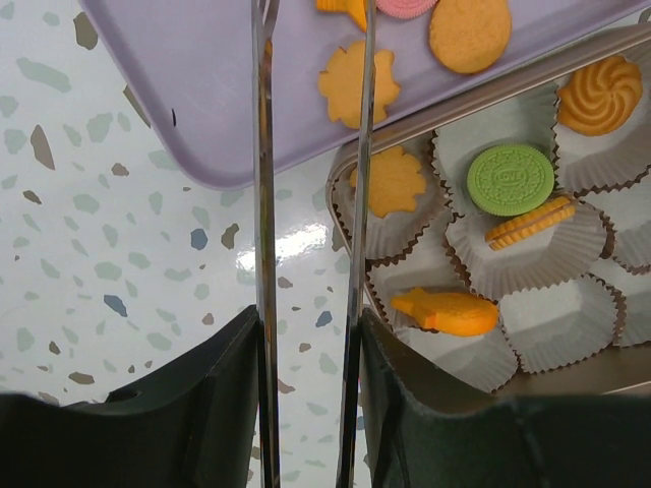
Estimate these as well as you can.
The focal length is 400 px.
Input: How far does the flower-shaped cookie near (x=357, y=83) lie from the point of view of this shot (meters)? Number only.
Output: 0.210
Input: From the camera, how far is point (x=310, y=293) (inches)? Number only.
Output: 11.1
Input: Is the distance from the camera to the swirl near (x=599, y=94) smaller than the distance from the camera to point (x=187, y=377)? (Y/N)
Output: N.
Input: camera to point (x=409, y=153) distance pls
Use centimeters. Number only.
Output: 22.7
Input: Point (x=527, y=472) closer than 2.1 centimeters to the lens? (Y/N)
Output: N.
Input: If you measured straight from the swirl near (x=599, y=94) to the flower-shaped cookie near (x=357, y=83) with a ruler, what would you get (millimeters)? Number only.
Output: 128
